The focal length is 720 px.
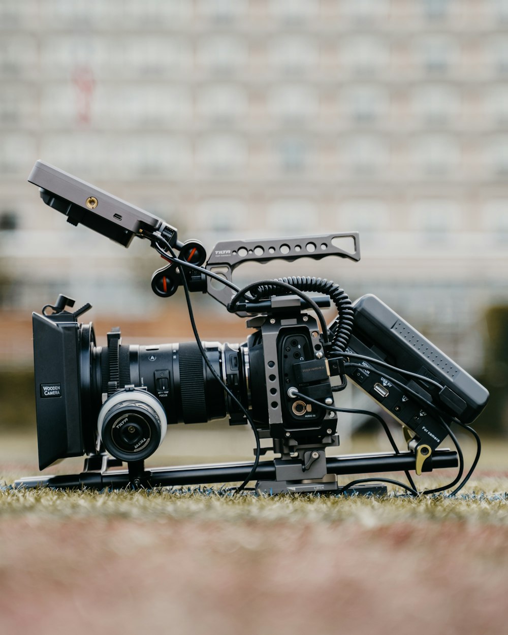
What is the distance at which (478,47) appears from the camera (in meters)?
39.6

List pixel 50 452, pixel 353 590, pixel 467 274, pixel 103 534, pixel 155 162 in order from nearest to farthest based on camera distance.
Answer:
pixel 353 590 → pixel 103 534 → pixel 50 452 → pixel 467 274 → pixel 155 162

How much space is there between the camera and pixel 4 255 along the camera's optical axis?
712 inches

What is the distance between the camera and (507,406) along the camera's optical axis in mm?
10836

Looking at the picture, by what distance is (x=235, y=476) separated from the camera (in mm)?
2918

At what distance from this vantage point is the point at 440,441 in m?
2.91

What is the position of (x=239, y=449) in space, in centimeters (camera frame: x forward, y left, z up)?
(1015, 21, -185)

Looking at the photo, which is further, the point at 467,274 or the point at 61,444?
the point at 467,274

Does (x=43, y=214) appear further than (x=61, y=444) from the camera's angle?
Yes

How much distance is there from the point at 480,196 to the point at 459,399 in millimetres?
37770

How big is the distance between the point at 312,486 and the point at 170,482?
0.57 m

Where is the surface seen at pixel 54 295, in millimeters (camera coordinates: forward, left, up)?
(25422, 7022, 758)

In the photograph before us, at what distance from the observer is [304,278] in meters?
2.95

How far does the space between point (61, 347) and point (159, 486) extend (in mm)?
683

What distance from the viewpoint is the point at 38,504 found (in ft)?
7.25

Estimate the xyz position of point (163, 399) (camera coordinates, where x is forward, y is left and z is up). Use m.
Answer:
(2.90, 0.36, -0.33)

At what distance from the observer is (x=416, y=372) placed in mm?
2898

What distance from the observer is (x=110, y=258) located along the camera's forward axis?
29.2 m

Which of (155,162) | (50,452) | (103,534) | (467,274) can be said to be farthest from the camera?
(155,162)

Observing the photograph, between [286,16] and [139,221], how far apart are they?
40.7 metres

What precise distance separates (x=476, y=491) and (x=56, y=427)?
1769 mm

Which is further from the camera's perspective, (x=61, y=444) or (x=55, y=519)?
(x=61, y=444)

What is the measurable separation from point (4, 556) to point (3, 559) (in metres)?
0.02
